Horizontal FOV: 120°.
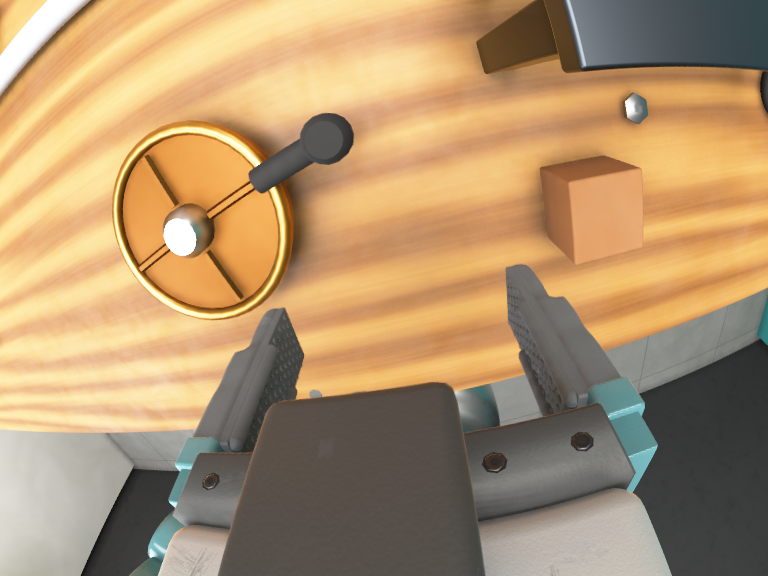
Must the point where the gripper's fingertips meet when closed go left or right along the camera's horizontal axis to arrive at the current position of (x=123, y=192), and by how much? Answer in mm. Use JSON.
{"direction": "left", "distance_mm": 197}

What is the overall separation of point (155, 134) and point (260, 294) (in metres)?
0.134

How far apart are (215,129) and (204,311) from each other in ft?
0.446

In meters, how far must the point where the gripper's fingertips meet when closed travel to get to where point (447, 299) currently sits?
0.133

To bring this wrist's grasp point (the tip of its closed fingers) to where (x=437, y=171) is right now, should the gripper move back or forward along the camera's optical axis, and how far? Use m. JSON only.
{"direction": "forward", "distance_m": 0.080}

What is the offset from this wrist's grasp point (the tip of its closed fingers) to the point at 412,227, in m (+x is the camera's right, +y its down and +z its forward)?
(0.014, -0.054, 0.099)

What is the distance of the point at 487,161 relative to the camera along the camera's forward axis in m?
0.233

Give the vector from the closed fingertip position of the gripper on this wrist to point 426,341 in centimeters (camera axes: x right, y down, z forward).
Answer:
(2.9, 3.3, 14.6)

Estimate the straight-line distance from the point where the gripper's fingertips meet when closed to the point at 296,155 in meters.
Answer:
0.102

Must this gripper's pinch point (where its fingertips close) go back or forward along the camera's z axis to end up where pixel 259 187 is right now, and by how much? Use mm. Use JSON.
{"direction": "forward", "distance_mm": 36}

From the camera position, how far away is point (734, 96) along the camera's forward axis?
183 mm

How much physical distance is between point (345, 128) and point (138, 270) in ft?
0.649

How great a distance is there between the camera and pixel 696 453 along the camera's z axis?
982 millimetres

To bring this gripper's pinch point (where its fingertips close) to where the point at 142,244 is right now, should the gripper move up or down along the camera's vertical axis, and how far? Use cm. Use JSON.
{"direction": "up", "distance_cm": 4.5}

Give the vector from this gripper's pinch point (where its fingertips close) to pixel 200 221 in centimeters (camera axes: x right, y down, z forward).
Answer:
(-12.5, -5.4, 5.7)

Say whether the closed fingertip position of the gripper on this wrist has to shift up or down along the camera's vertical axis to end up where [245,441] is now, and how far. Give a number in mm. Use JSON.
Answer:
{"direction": "down", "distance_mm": 36}

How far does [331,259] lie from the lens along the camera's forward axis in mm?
270

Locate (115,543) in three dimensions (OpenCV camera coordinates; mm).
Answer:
(-1473, 1402, 1277)

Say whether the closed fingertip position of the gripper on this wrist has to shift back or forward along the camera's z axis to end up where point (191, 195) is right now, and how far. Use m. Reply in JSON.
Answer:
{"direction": "forward", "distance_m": 0.062}

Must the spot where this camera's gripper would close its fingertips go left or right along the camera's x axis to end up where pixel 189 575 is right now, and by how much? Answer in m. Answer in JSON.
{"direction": "left", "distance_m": 0.043}
